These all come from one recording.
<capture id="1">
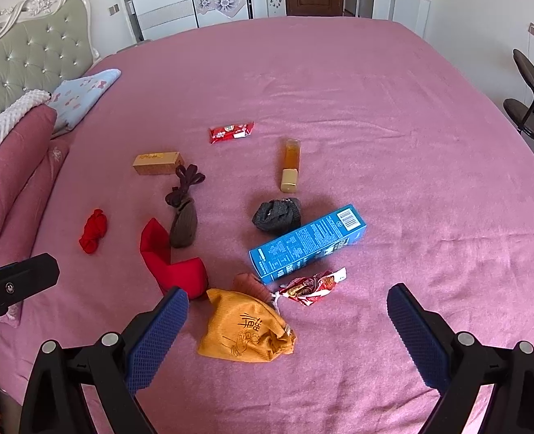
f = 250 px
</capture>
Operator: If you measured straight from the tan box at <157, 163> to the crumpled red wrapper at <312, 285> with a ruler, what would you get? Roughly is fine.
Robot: around 41 cm
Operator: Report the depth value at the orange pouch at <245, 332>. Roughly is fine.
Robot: around 30 cm
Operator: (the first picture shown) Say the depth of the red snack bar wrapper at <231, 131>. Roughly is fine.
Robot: around 54 cm
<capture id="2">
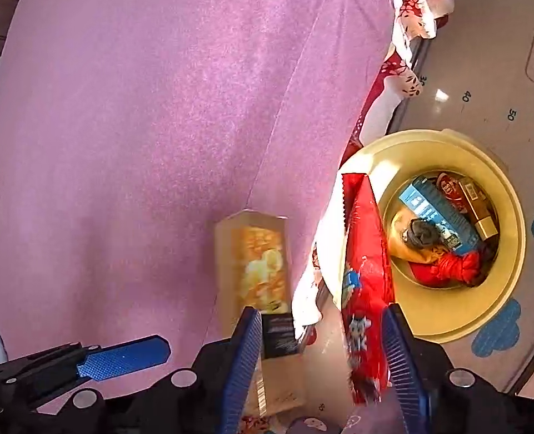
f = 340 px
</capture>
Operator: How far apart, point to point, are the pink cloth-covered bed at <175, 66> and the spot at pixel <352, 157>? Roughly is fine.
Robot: around 26 cm
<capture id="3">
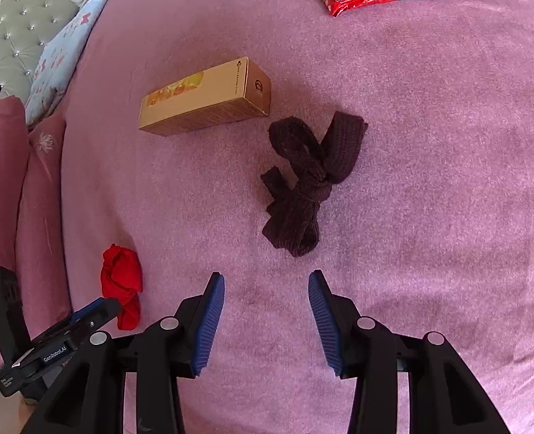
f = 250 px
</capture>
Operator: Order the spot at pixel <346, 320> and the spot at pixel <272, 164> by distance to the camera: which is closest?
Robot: the spot at pixel <346, 320>
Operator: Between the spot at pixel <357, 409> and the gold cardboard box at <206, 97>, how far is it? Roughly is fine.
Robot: around 19 cm
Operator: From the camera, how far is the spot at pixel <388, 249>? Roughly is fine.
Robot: around 13 cm
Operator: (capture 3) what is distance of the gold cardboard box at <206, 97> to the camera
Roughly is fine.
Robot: around 16 cm
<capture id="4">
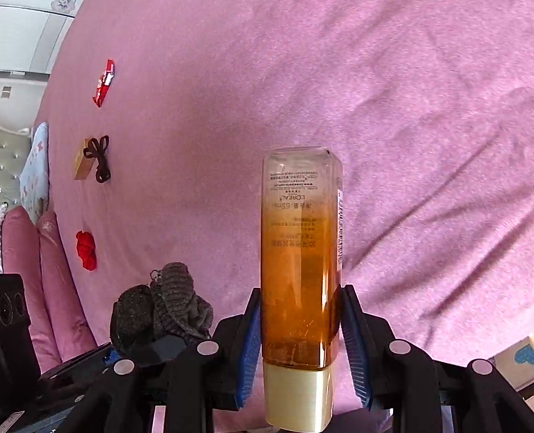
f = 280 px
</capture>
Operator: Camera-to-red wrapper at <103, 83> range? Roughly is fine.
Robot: around 48 cm
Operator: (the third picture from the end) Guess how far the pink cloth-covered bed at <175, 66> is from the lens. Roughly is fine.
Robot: around 28 cm
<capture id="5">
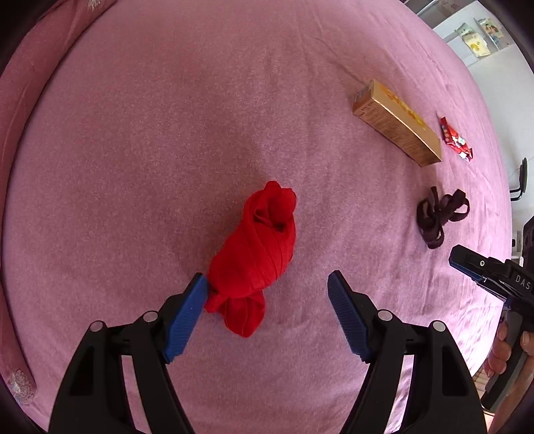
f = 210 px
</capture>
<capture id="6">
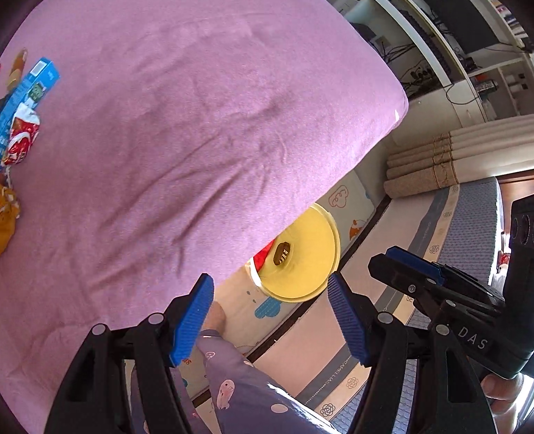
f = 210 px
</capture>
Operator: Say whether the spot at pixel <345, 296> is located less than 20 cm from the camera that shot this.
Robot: yep
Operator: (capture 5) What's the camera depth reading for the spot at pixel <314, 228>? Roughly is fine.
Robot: around 16 cm
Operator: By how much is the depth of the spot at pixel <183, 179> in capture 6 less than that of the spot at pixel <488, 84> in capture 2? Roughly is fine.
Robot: 32 cm
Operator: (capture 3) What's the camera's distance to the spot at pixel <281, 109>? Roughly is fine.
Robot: around 17 cm
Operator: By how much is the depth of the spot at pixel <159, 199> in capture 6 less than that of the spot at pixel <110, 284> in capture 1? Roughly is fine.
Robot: 20 cm
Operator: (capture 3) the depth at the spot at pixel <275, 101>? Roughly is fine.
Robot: around 17 cm
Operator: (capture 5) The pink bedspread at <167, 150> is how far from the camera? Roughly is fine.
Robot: around 14 cm
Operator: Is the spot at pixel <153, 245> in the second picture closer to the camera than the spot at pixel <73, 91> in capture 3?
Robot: yep
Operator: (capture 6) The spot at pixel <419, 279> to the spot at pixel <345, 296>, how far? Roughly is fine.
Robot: around 6 cm
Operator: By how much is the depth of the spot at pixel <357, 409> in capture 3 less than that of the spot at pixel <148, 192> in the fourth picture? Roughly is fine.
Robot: 34 cm
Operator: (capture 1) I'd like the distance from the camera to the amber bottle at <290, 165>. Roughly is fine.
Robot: around 46 cm
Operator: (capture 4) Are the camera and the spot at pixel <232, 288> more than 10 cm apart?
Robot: yep
